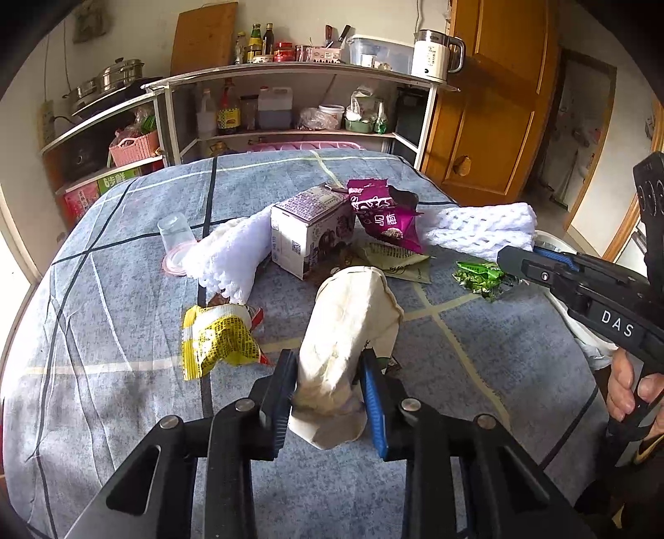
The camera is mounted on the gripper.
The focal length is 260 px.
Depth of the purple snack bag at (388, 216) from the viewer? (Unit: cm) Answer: about 17.6 centimeters
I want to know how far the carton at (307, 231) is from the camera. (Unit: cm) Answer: about 16.2 centimeters
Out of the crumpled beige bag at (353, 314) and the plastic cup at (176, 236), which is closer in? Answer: the crumpled beige bag
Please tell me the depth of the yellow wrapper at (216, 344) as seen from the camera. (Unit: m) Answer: about 0.123 meters
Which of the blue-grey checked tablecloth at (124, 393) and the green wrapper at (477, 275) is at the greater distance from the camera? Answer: the green wrapper
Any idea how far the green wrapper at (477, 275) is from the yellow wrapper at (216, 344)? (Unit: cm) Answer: about 20.0 centimeters
